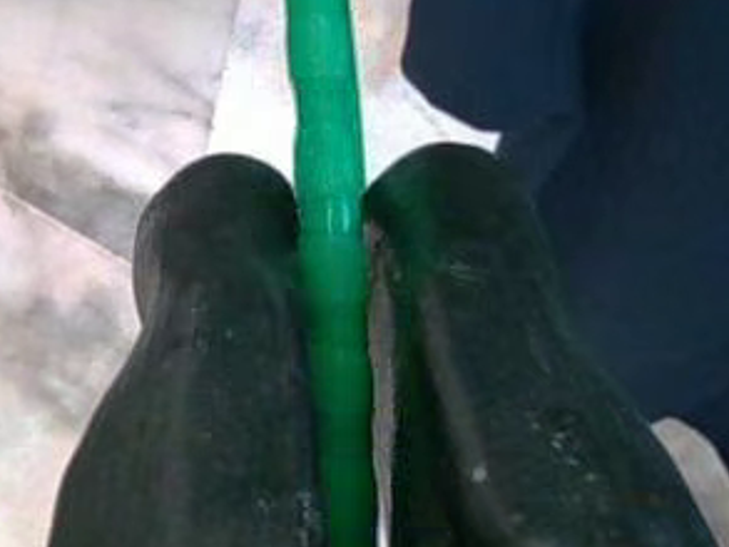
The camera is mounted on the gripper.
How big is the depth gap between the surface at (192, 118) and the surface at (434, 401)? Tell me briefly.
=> I'd say 0.846 m.
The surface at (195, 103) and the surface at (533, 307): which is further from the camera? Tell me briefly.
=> The surface at (195, 103) is farther.
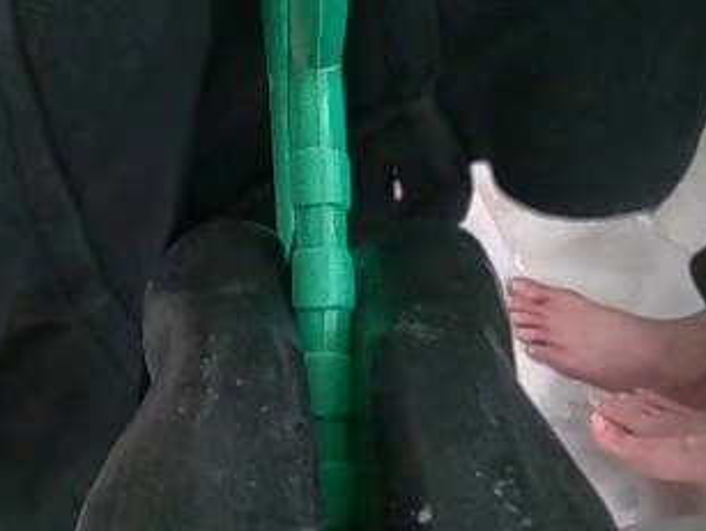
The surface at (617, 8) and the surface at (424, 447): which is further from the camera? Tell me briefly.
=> The surface at (617, 8) is farther.
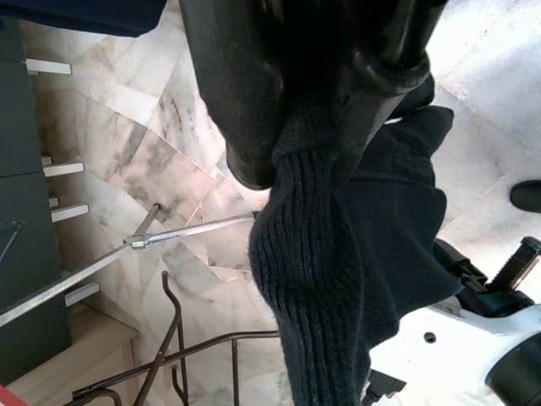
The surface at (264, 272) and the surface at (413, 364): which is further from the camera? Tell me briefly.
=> The surface at (413, 364) is farther.
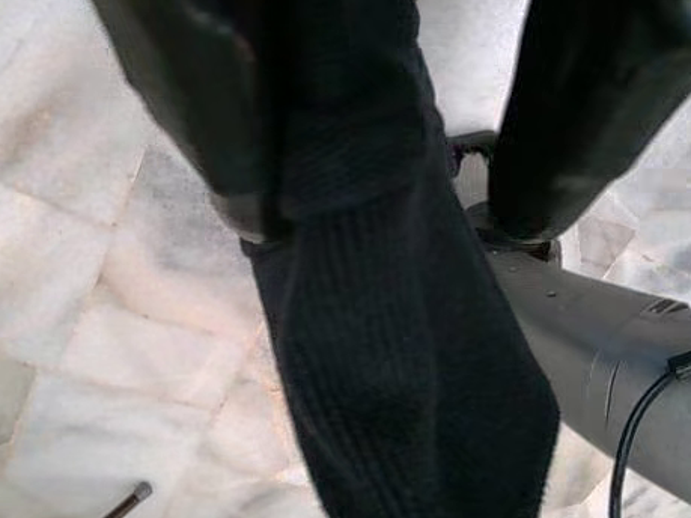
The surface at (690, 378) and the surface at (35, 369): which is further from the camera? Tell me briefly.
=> The surface at (35, 369) is farther.
